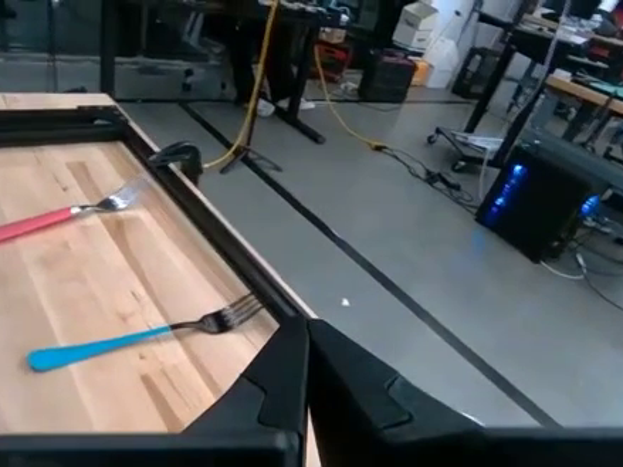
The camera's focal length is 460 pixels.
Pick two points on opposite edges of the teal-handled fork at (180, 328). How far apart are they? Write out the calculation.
Real size: about 20.3 cm
Edges: (30, 367), (262, 307)
Size in pixels = sqrt((262 - 30)^2 + (367 - 307)^2) = 240 px
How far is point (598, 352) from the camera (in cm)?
204.6
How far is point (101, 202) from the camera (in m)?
0.526
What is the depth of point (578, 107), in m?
2.790
